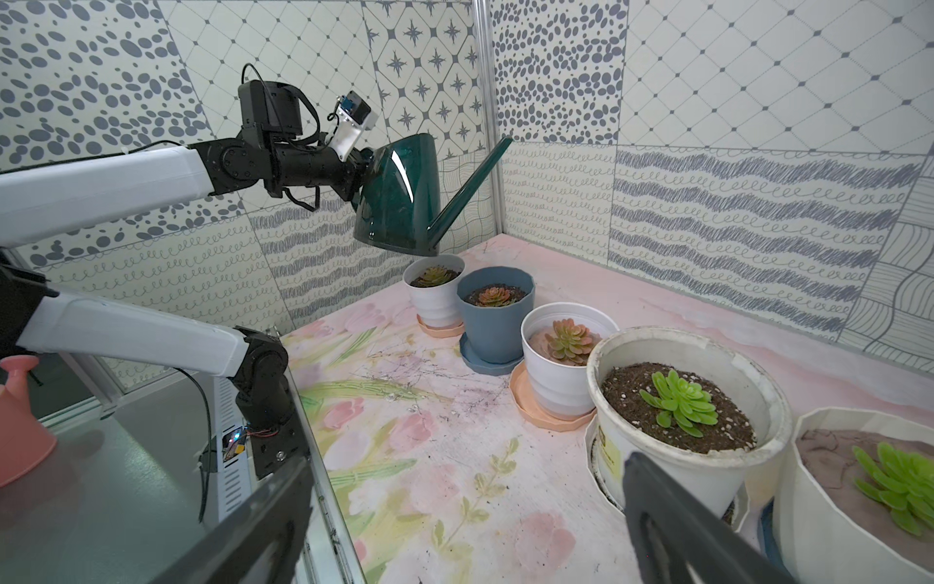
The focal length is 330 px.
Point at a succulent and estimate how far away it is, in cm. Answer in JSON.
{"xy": [686, 404], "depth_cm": 31.7}
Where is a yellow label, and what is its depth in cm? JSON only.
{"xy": [608, 448], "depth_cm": 35.1}
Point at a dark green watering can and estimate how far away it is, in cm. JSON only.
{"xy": [404, 222], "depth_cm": 47.5}
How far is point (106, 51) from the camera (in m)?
0.519
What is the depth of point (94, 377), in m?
0.615
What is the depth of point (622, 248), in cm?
79.0
